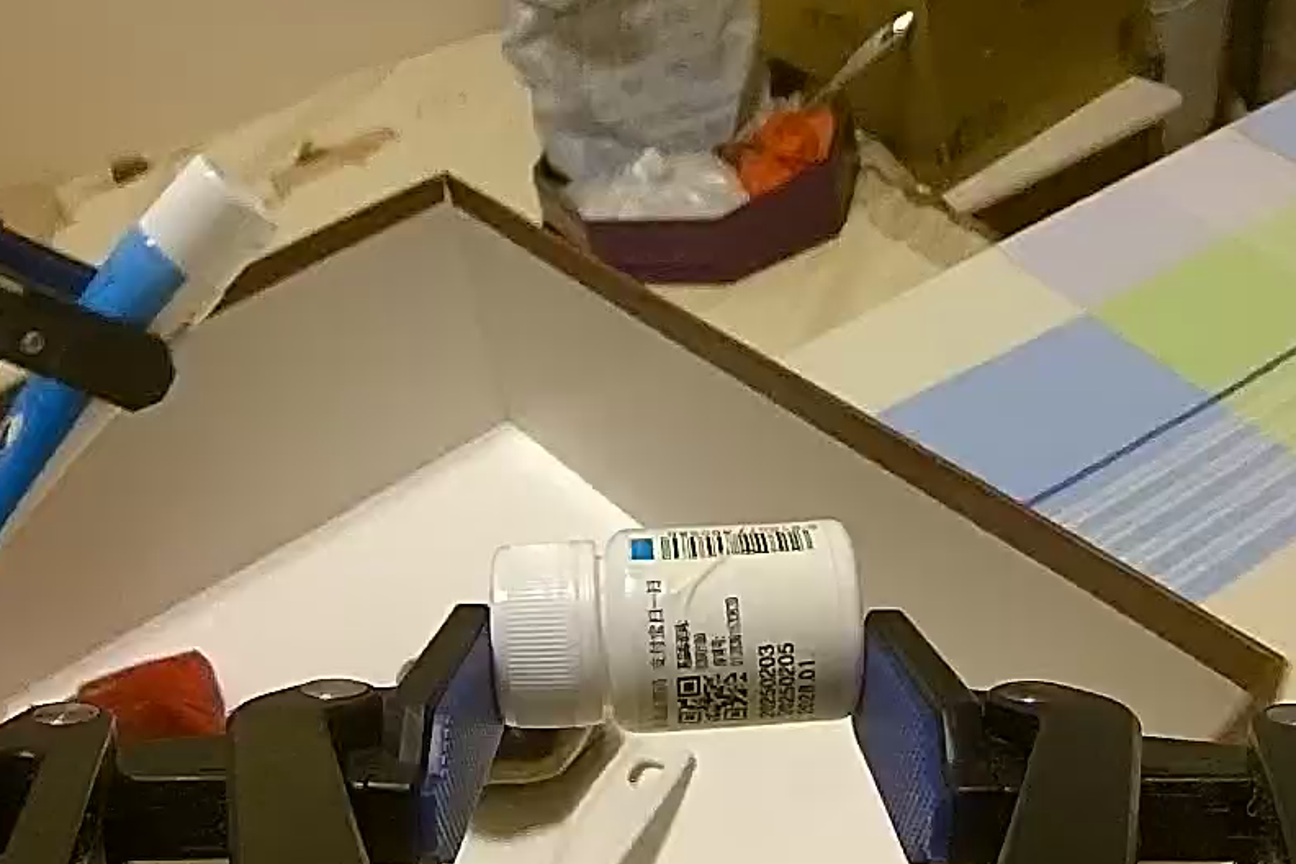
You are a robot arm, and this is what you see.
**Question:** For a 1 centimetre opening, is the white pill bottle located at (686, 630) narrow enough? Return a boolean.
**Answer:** false

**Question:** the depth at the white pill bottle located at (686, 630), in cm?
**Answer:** roughly 12.4 centimetres

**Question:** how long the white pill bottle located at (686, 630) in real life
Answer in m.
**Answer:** roughly 0.039 metres

